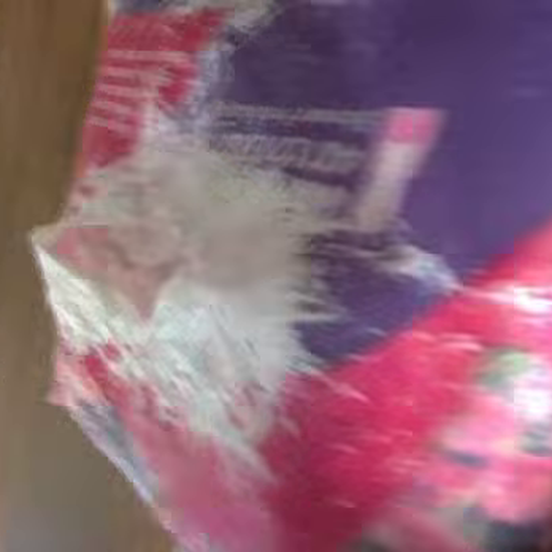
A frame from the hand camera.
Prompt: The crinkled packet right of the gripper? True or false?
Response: True

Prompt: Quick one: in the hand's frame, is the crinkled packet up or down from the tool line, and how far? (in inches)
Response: Up: 1.9 inches

